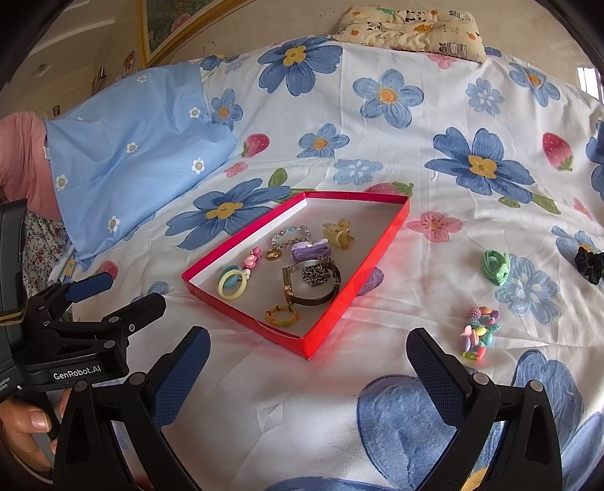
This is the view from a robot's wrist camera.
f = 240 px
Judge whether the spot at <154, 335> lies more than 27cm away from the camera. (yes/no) No
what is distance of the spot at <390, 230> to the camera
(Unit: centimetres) Approximately 26.9cm
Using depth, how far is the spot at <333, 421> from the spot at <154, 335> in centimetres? Approximately 18.9cm
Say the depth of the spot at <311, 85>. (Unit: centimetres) Approximately 55.4cm
